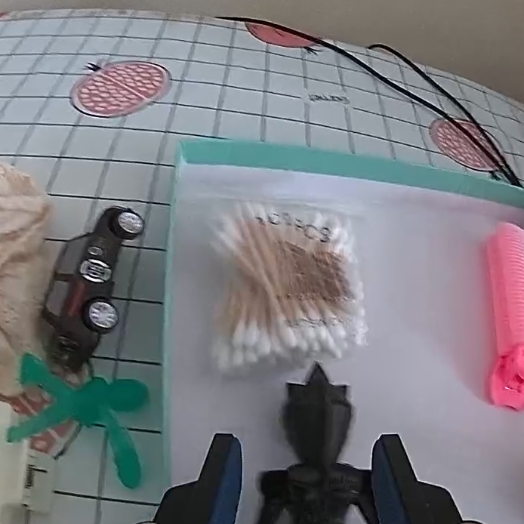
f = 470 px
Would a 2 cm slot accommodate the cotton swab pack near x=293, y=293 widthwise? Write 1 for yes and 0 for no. 0
